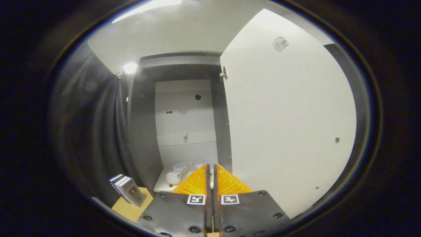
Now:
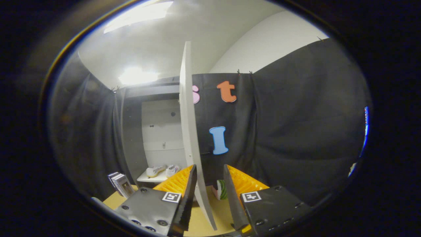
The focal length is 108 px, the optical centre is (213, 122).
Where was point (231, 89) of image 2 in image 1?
hidden
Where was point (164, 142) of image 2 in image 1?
[186, 133]
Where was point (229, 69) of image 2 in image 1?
hidden
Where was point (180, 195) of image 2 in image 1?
on the gripper
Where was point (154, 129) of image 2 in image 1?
[172, 116]
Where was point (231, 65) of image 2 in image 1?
hidden
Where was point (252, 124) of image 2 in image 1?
hidden
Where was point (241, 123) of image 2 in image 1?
hidden
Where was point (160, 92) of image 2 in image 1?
[193, 62]
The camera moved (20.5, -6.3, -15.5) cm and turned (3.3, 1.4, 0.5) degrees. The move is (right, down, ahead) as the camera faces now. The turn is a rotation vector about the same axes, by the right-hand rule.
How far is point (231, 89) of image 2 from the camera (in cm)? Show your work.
Same point in image 1: hidden, so can't triangulate
Depth by eye: about 108.6 cm
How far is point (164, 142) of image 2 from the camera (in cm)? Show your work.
Same point in image 1: (186, 133)
Lens distortion: too large to triangulate
Depth by eye: about 75.5 cm
